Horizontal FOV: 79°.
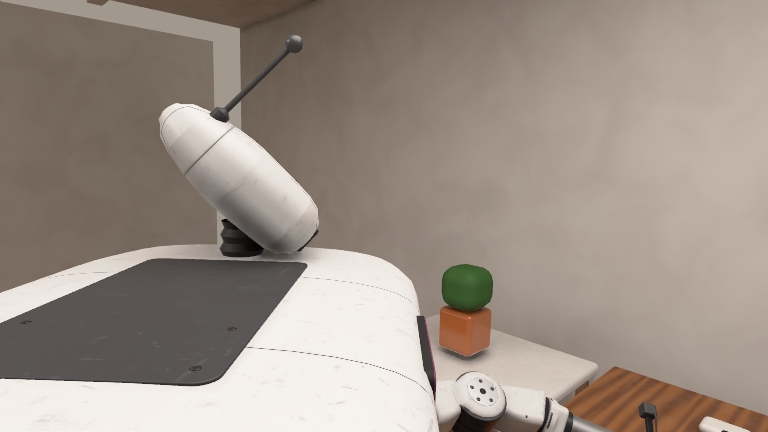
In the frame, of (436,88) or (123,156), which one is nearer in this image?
(436,88)

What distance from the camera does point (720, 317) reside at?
181.1cm

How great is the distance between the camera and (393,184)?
3.045 meters

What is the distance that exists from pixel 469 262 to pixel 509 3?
136.9cm

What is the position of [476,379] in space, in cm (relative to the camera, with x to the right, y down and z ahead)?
(15.9, 28.1, 80.7)

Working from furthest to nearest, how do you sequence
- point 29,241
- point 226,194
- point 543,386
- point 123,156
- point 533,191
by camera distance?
point 123,156
point 29,241
point 533,191
point 543,386
point 226,194

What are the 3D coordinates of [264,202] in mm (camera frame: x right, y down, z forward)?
(-128, -15, 505)

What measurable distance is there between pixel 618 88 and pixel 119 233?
14.604 feet

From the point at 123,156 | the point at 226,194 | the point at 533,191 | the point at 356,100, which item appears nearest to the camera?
the point at 226,194

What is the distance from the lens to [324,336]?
1.121 ft

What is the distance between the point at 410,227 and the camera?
296.3 cm

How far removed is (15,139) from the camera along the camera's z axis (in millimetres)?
3939

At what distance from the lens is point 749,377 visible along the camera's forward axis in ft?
5.769

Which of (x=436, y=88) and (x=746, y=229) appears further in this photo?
(x=436, y=88)

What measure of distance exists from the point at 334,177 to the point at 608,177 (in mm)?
1963

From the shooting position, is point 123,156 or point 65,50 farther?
point 123,156

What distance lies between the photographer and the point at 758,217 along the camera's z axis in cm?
170.5

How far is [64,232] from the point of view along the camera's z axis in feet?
13.953

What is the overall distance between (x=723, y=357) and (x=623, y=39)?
1338 millimetres

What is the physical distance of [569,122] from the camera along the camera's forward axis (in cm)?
218.1

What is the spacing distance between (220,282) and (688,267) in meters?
1.983

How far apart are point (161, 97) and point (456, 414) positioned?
15.802 ft

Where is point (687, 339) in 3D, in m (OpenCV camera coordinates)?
(1.225, 0.499, 1.897)
